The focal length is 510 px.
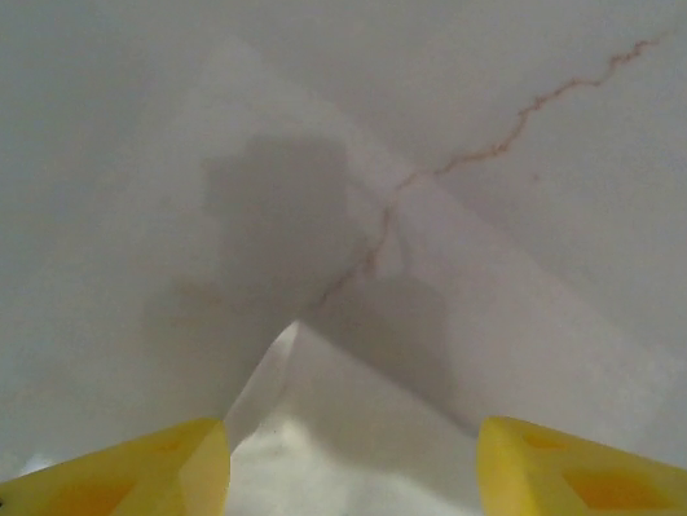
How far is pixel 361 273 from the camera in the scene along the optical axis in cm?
11.0

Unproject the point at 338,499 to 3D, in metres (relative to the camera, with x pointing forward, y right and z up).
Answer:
(0.117, -0.001, -0.056)

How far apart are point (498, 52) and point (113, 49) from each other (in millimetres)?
79

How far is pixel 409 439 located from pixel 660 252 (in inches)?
2.89

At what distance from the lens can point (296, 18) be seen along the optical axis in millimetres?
102

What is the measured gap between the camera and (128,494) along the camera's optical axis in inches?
2.59

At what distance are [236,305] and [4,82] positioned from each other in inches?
2.44

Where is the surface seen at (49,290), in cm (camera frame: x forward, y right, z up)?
(10.3, -6.0, -0.7)

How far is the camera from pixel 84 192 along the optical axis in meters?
0.10

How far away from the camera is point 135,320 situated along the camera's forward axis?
10.6 centimetres

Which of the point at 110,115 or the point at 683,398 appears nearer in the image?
the point at 110,115

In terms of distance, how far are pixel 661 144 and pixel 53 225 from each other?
0.13m

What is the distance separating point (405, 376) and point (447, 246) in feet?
0.10

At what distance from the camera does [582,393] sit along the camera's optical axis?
0.12 m

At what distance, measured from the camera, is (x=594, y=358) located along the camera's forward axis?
0.12m

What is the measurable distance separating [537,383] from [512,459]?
1.91 inches

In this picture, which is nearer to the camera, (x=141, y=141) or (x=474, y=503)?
(x=141, y=141)

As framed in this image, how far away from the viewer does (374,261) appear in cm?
11.0

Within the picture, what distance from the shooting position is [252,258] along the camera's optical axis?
107mm

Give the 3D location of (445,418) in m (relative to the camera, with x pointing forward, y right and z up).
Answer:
(0.118, 0.024, -0.037)
